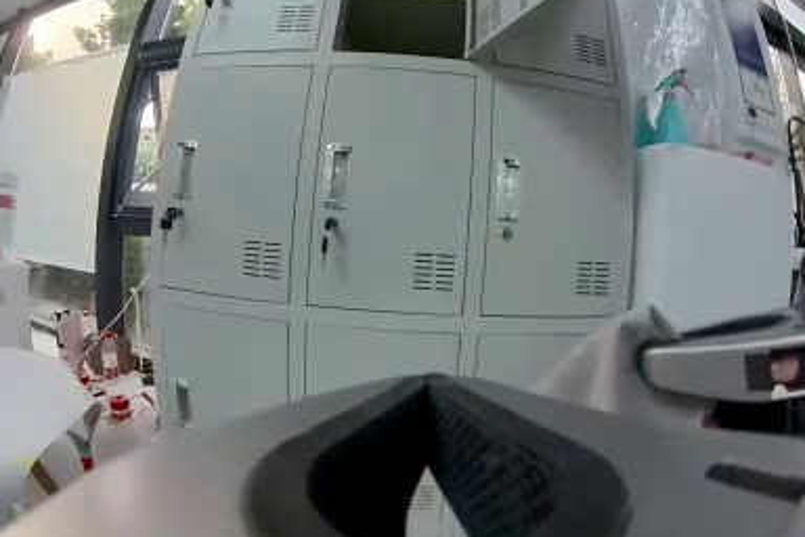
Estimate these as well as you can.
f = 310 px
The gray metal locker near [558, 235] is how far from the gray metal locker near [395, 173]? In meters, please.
0.308 m
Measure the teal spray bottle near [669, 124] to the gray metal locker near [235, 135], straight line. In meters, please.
0.910 m
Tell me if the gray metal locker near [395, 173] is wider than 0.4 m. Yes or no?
No
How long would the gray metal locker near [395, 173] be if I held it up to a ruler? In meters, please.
0.418 m
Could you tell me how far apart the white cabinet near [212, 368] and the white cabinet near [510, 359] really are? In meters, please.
0.539 m
